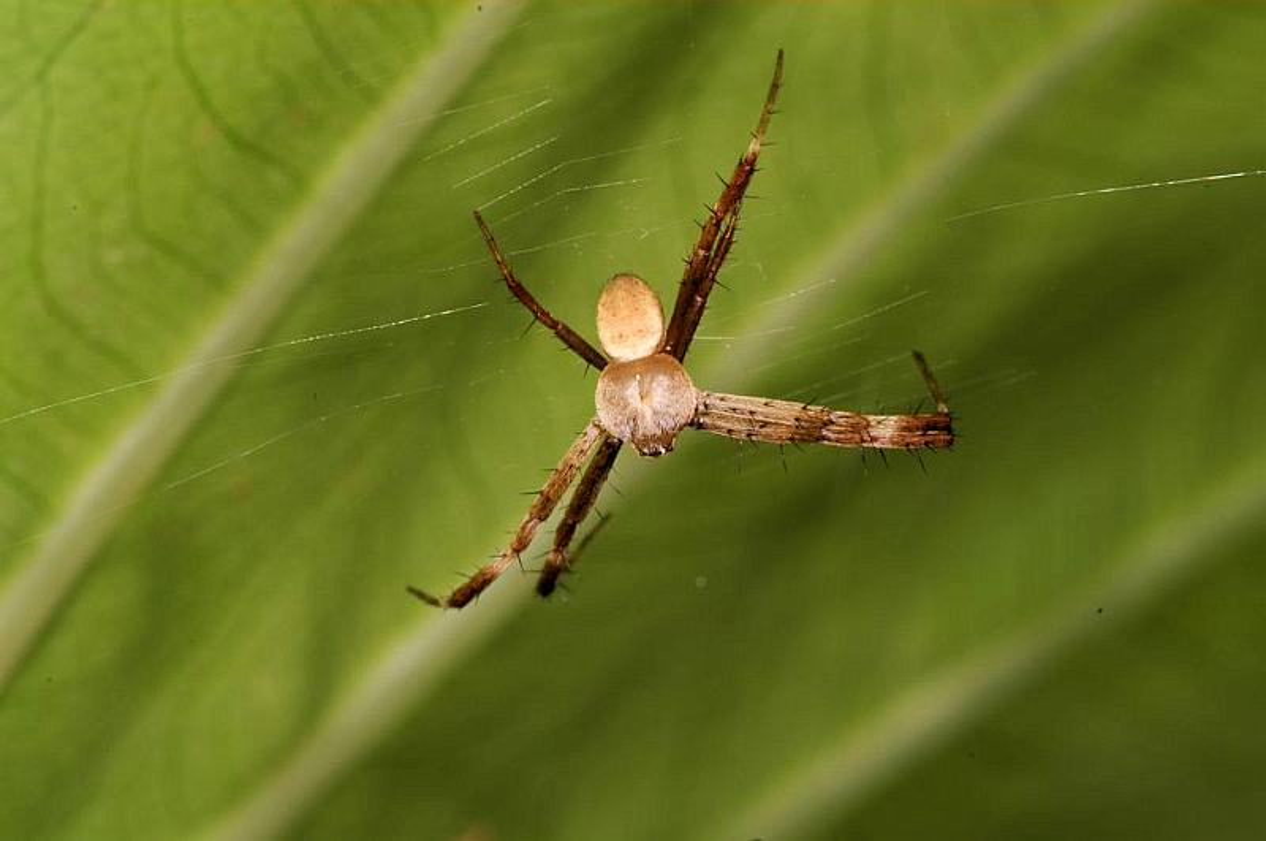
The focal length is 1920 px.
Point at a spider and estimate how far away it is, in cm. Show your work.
Position in the image: (670, 393)
Opposite edges: (409, 588), (921, 355)
Apparent size = sqrt((921 - 409)^2 + (588 - 355)^2) = 563 px
True size: about 1.6 cm
Distance from the camera = focal length * true size / apparent size = 1920 * 1.6 / 563 = 5.5 cm
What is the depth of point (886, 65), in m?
0.046
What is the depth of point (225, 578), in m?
0.049
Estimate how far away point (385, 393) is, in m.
0.049
